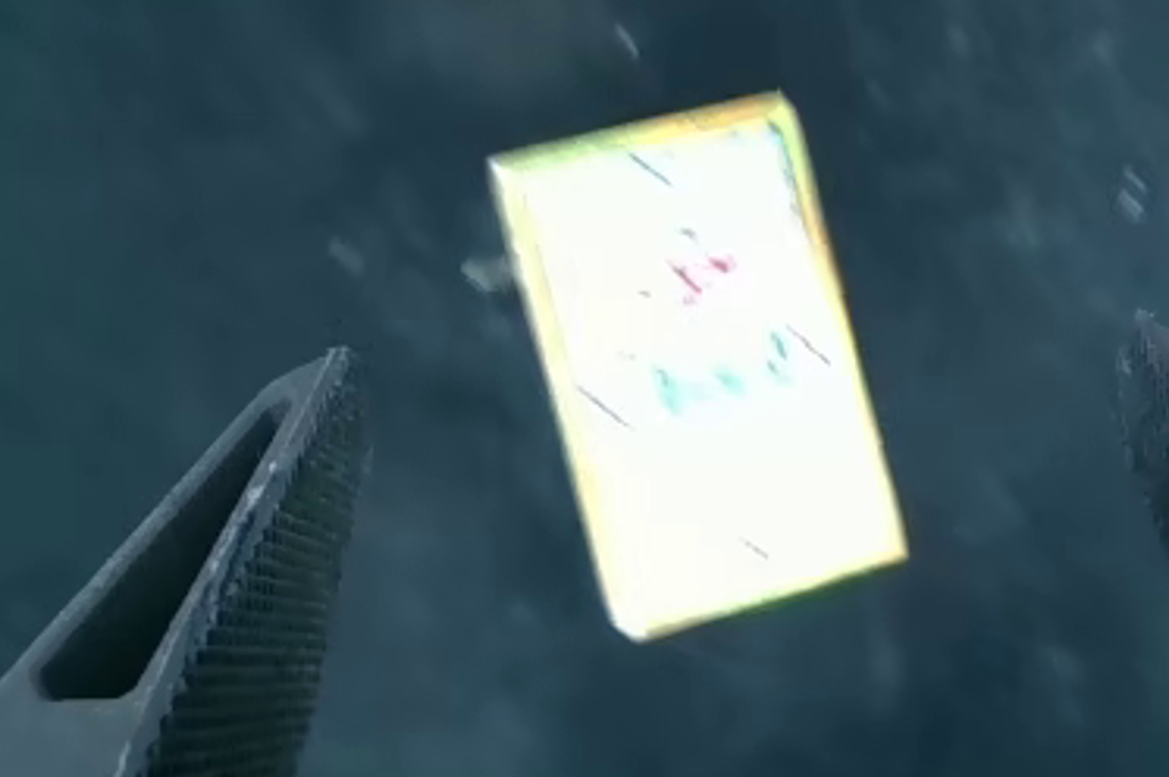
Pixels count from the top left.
Query: Tell me the width of the gold-bordered playing-card box in the real world. [metres] Number only.
Result: 0.063
Query: How long does the gold-bordered playing-card box measure from end to end? [metres] Number only.
Result: 0.099
Query: Depth to the gold-bordered playing-card box, please. [metres] Number only.
Result: 0.200
